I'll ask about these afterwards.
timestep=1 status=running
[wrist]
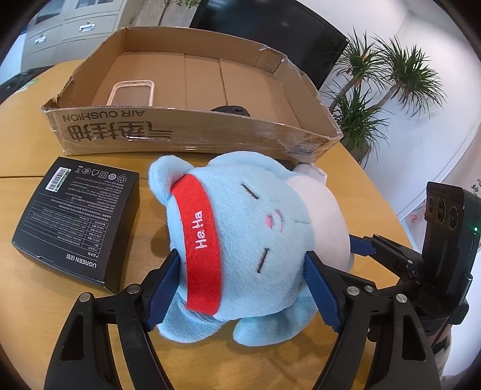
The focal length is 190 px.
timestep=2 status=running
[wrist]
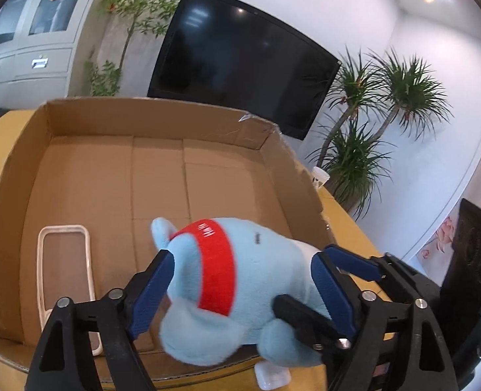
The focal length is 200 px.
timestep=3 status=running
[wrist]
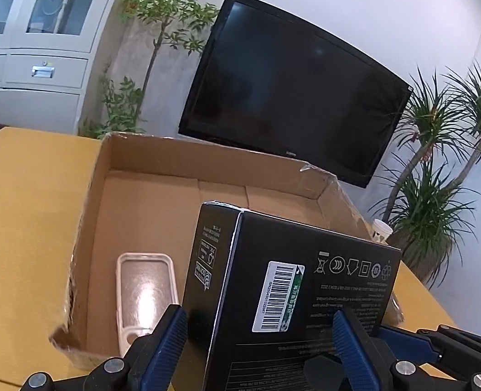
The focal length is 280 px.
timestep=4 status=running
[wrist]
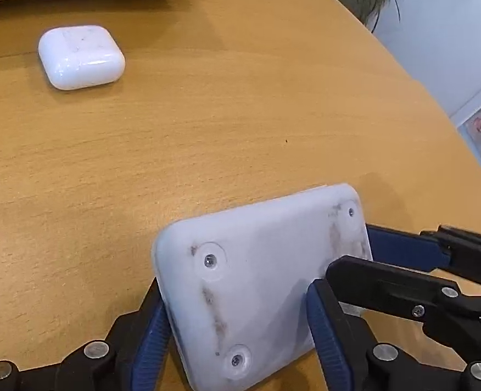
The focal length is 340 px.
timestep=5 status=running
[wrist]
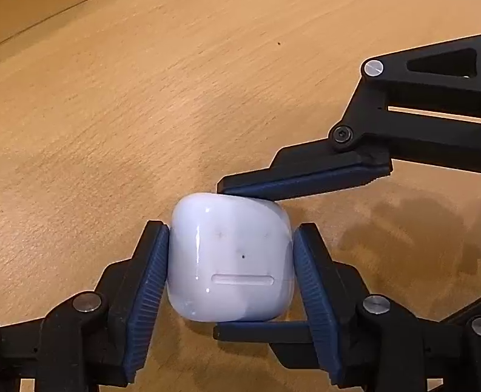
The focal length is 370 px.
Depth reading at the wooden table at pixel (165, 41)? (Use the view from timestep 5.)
around 20.1 cm

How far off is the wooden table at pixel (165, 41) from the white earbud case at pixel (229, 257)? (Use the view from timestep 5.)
around 14.0 cm

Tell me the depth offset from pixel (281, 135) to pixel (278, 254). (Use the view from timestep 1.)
around -12.2 cm

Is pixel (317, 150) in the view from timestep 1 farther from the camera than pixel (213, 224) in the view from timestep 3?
yes

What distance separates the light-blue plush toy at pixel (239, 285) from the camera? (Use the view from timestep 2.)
around 11.4 cm

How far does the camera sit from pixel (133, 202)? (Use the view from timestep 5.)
around 16.3 cm

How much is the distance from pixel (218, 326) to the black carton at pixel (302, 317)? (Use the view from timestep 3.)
around 3.6 cm

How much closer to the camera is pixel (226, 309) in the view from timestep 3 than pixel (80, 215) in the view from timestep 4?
4.4 cm

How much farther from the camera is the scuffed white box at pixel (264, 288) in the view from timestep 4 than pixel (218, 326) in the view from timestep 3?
2.7 cm

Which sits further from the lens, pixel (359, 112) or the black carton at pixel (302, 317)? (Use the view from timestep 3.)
pixel (359, 112)

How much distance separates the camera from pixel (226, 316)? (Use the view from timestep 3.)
around 9.1 cm

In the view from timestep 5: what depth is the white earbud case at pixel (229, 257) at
around 12.2 cm

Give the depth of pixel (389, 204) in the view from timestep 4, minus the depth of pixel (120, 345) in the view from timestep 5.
17.9 cm

